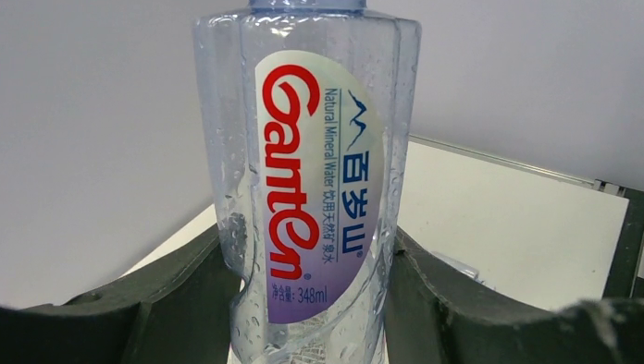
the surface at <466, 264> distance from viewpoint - 65.1cm
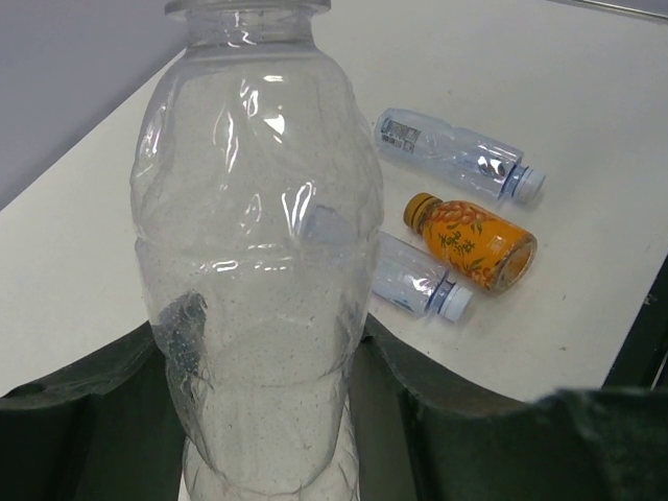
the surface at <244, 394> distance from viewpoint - 8.3cm
